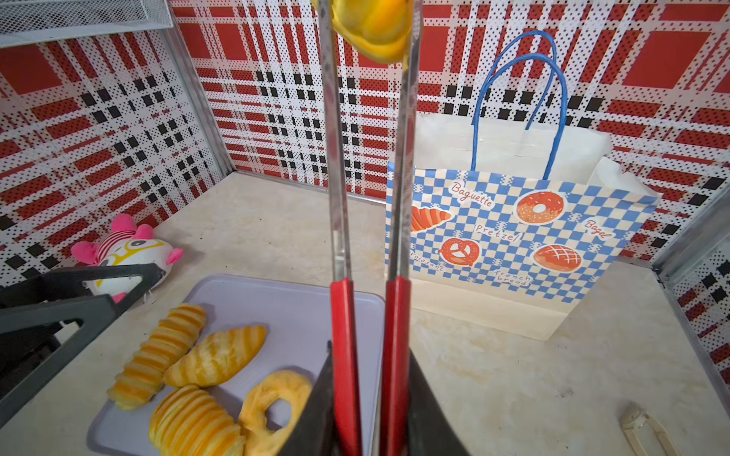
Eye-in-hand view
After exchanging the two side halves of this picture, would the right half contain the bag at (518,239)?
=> no
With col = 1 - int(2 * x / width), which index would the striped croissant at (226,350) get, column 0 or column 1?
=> column 1
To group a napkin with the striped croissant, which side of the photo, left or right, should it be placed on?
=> left
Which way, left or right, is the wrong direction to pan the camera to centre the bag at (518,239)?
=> left
